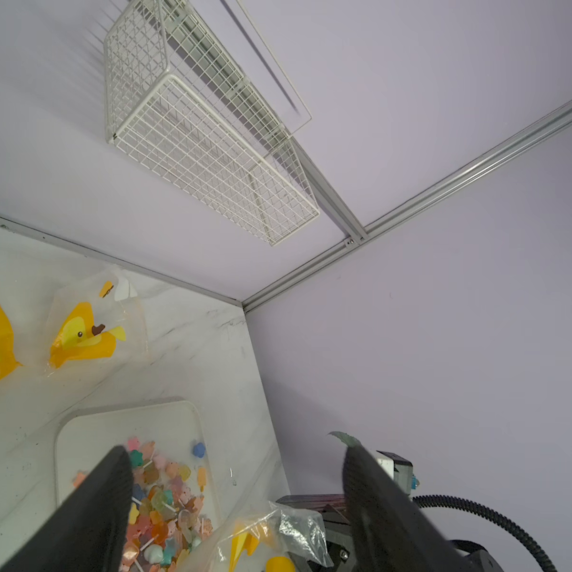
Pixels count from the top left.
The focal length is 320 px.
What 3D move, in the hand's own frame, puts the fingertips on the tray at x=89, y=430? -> left: 21.8 cm, down: 29.4 cm and forward: 25.5 cm
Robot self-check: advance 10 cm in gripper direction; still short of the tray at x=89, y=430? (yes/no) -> yes
